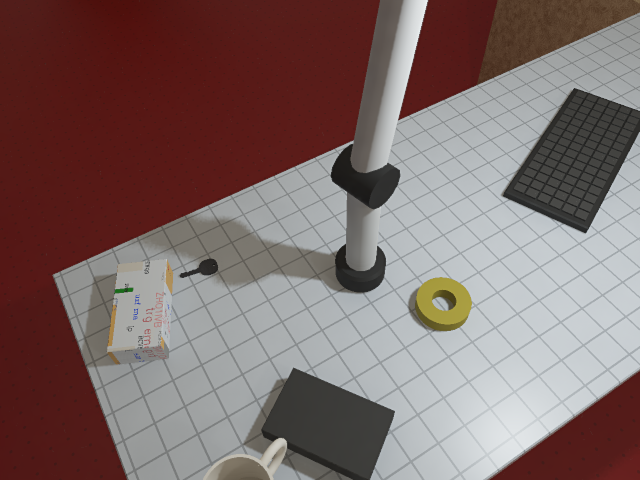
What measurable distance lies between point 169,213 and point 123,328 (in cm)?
121.2

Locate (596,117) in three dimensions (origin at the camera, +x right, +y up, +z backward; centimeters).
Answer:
(46.9, 20.8, -92.8)

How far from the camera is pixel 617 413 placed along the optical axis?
4.621ft

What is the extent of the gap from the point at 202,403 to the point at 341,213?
0.34 metres

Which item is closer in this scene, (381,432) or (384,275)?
(381,432)

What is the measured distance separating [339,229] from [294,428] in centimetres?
31.2

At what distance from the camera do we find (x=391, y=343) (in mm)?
706

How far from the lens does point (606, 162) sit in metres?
0.86

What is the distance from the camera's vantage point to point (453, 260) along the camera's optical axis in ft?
2.56

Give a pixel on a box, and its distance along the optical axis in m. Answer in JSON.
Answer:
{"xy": [141, 312], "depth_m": 0.701}

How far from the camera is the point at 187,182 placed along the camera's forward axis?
193.7 centimetres

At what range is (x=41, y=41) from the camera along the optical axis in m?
2.49

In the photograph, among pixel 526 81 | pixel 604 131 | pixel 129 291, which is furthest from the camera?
pixel 526 81

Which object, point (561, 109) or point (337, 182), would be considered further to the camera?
point (561, 109)

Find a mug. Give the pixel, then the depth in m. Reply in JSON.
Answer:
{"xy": [249, 465], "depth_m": 0.570}

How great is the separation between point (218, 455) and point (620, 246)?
620 millimetres

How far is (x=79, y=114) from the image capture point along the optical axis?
2174 mm

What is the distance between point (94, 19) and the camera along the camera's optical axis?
2.58 meters

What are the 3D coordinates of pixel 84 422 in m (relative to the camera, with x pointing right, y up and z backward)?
(-0.617, -0.478, -1.432)
